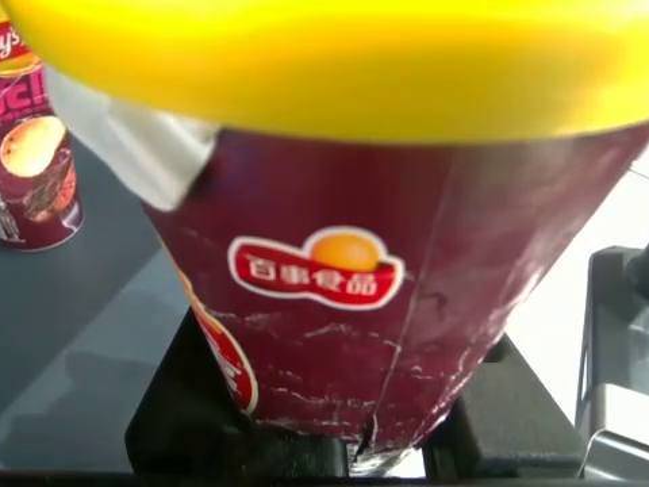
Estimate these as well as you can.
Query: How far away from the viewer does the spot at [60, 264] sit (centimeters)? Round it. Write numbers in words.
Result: Thirty centimetres
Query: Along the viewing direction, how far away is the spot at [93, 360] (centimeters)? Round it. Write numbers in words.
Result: Twenty-six centimetres
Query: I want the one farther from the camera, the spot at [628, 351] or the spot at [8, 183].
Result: The spot at [628, 351]
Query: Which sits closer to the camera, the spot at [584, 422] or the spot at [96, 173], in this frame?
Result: The spot at [96, 173]
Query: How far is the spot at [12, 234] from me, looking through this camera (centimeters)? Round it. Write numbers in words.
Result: Twenty-eight centimetres
